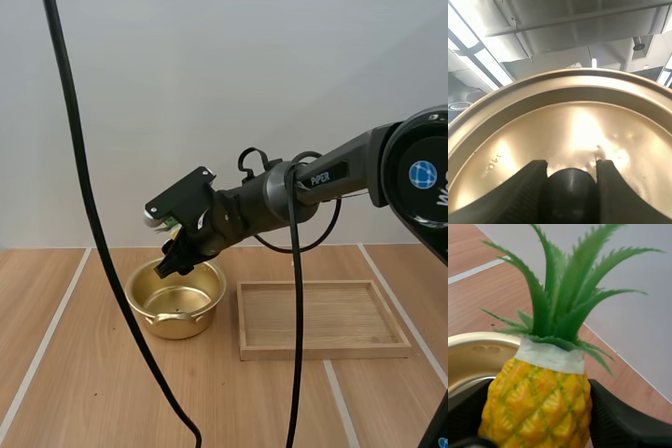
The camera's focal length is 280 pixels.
**Question:** How far is the spot at pixel (577, 30) from where the picture was taken?
**Answer:** around 245 centimetres

**Question:** camera distance: the spot at pixel (629, 52) less than the spot at pixel (455, 26)? Write 1 for yes and 0 for no.
**Answer:** 0

**Question:** How far does the camera sit from the spot at pixel (550, 38)?
**Answer:** around 253 centimetres

